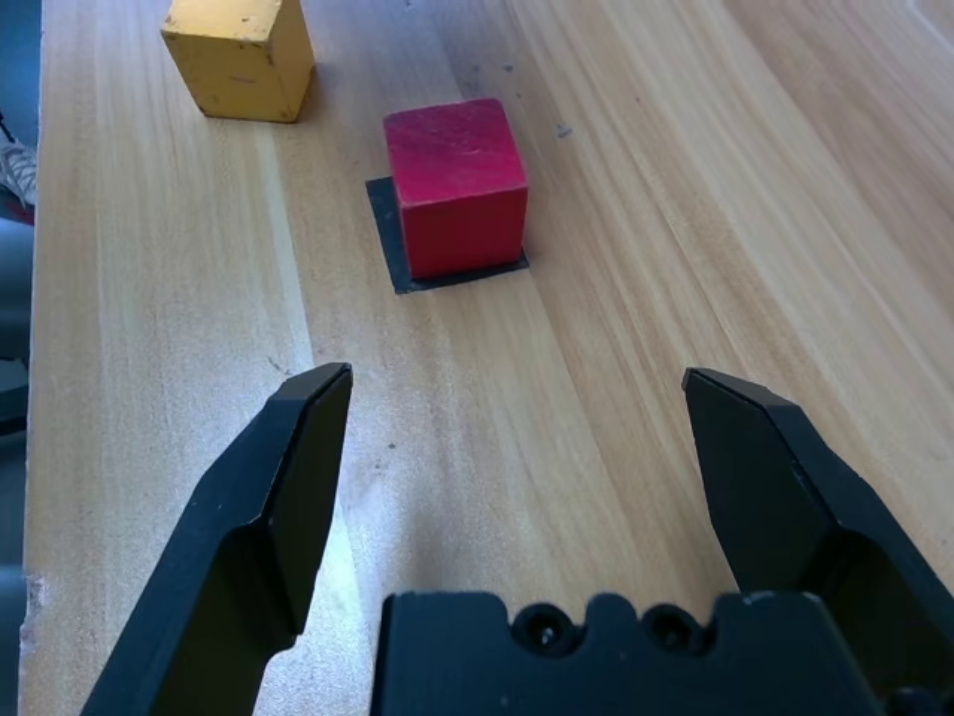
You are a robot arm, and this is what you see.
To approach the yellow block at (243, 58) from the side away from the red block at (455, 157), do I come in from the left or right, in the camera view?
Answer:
Left.
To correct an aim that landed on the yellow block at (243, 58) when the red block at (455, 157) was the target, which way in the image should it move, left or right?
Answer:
Right.
